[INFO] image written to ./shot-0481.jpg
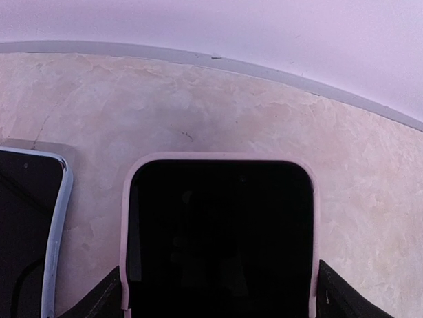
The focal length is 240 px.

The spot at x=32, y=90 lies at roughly 15 centimetres from the camera.
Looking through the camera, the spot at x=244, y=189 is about 9 centimetres away.
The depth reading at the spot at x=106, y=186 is 13 centimetres.
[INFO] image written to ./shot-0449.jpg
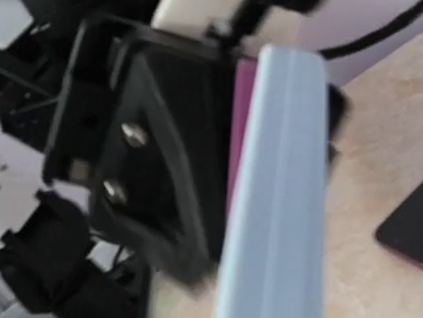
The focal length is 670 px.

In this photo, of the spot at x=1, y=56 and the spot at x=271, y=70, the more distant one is the spot at x=1, y=56.
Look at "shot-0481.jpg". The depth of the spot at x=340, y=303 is 6 centimetres.
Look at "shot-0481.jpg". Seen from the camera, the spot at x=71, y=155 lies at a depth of 13 centimetres.
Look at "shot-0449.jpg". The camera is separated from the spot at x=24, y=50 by 35 centimetres.
